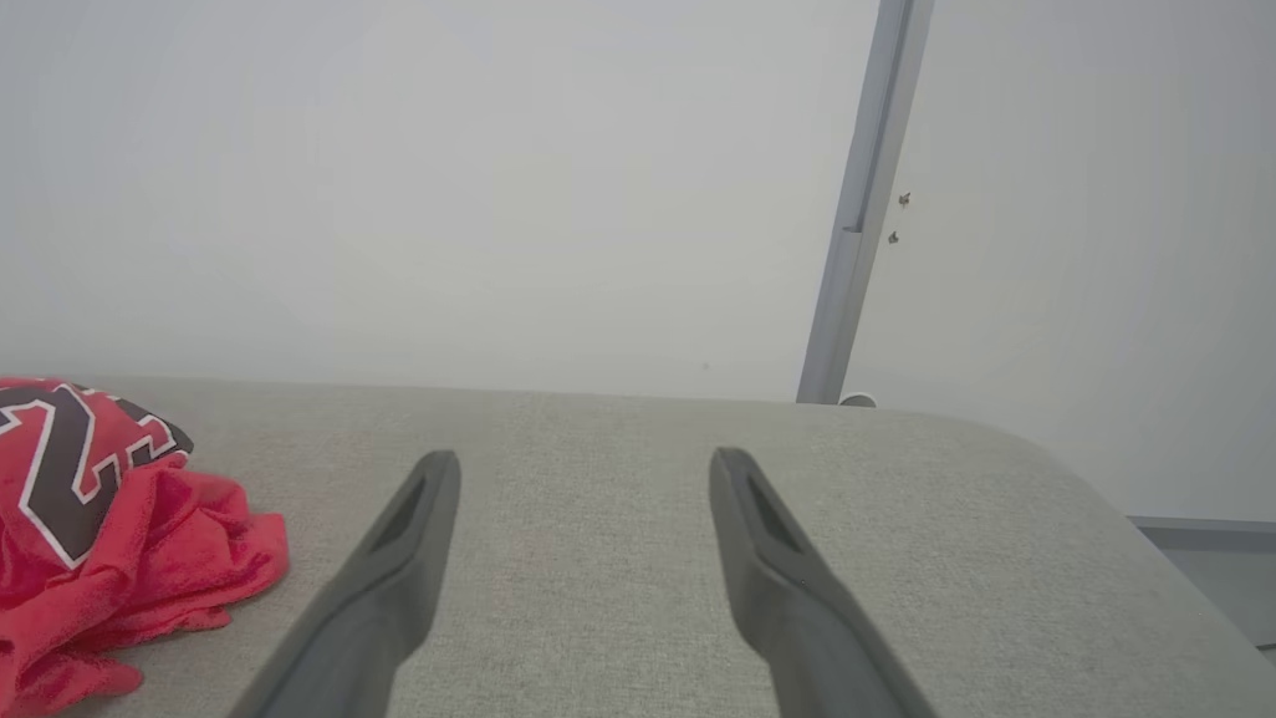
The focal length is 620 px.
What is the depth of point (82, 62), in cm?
52.6
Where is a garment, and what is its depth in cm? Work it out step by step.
Position in the image: (27, 544)
Edge pixels: (31, 380), (31, 717)
Size in the image = 717 − 380 = 337 px
True size ≈ 12.8 cm
Distance = focal length × true size ÷ size in the image = 620 × 12.8 ÷ 337 = 23.5 cm
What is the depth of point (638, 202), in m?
0.577
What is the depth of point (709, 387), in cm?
65.8
